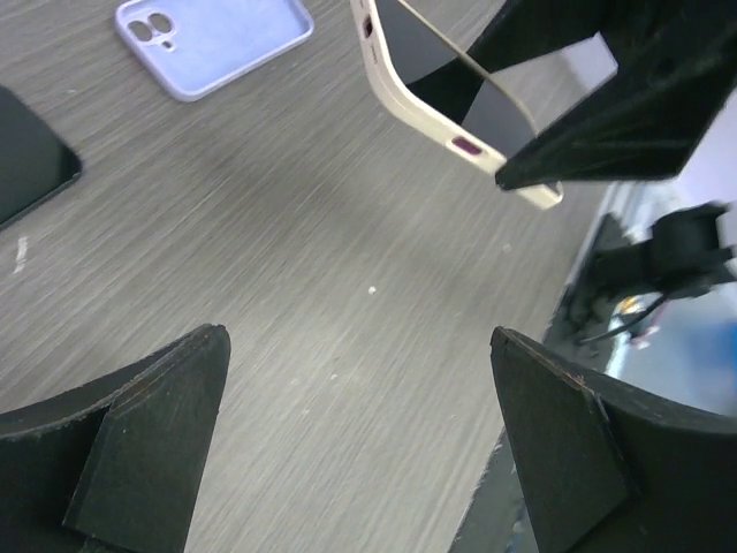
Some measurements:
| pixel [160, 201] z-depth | 31 centimeters |
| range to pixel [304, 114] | 39 centimeters |
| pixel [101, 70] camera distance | 30 centimeters |
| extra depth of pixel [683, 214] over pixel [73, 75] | 17 centimeters |
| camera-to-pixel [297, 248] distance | 35 centimeters |
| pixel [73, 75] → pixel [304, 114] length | 17 centimeters |
